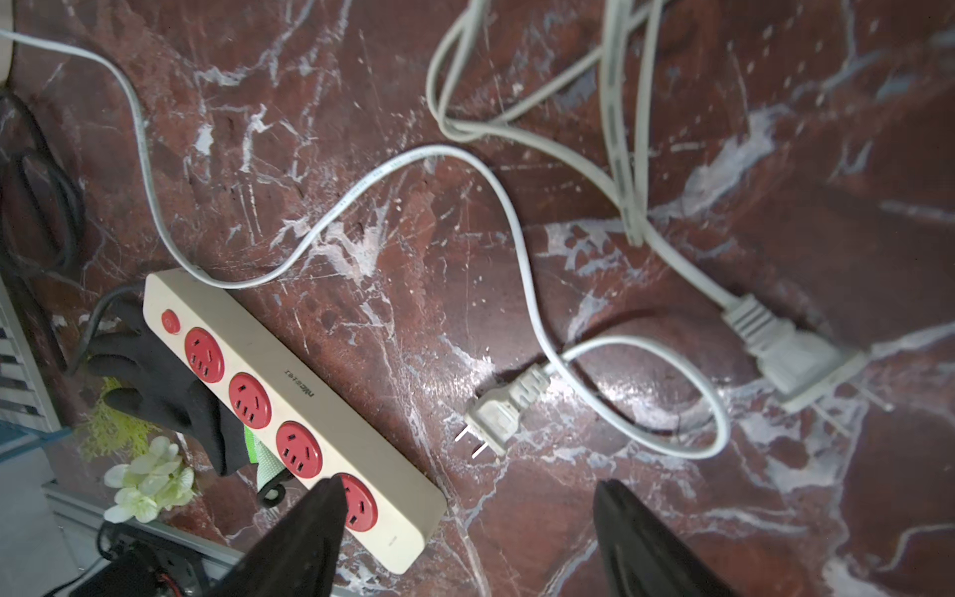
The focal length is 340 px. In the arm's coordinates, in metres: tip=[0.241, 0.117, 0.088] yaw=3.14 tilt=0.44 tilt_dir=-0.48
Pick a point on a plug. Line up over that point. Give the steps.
Plug: at (492, 417)
Spot straight below the gripper: (529, 373)
Gap right in the image: about -0.016 m
Gap up in the image: about -0.022 m
Image right, in the arm's axes = (cos(yaw), sin(yaw)) = (cos(3.14), sin(3.14)) = (-1.000, 0.002)
Image up, in the arm's axes = (-sin(yaw), cos(yaw)) = (-0.002, -1.000)
Move = gap right * image right + gap up * image up = -0.016 * (-1.000, 0.002) + (-0.022) * (-0.002, -1.000) = (0.016, 0.022) m
Target = tip + move = (0.241, 0.117) + (0.016, 0.022) = (0.257, 0.139) m
Length of the move = sqrt(0.016^2 + 0.022^2) = 0.027 m
Lined up already (within 0.02 m)? 0.027 >= 0.02, so no
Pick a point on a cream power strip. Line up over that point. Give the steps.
Cream power strip: at (293, 411)
Spot straight below the gripper: (529, 373)
Gap right in the image: about -0.136 m
Gap up in the image: about -0.040 m
Image right, in the arm's axes = (cos(yaw), sin(yaw)) = (cos(3.14), sin(3.14)) = (-1.000, 0.002)
Image up, in the arm's axes = (-sin(yaw), cos(yaw)) = (-0.002, -1.000)
Move = gap right * image right + gap up * image up = -0.136 * (-1.000, 0.002) + (-0.040) * (-0.002, -1.000) = (0.136, 0.040) m
Target = tip + move = (0.241, 0.117) + (0.136, 0.040) = (0.377, 0.157) m
Length of the move = sqrt(0.136^2 + 0.040^2) = 0.142 m
Lined up already (within 0.02 m)? 0.142 >= 0.02, so no
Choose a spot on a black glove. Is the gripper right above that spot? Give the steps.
Black glove: at (170, 399)
Spot straight below the gripper: (529, 373)
Gap right in the image: about -0.306 m
Gap up in the image: about -0.080 m
Image right, in the arm's axes = (cos(yaw), sin(yaw)) = (cos(3.14), sin(3.14)) = (-1.000, 0.002)
Image up, in the arm's axes = (-sin(yaw), cos(yaw)) = (-0.002, -1.000)
Move = gap right * image right + gap up * image up = -0.306 * (-1.000, 0.002) + (-0.080) * (-0.002, -1.000) = (0.306, 0.079) m
Target = tip + move = (0.241, 0.117) + (0.306, 0.079) = (0.547, 0.196) m
Length of the move = sqrt(0.306^2 + 0.079^2) = 0.316 m
Lined up (within 0.02 m)? 0.316 >= 0.02, so no
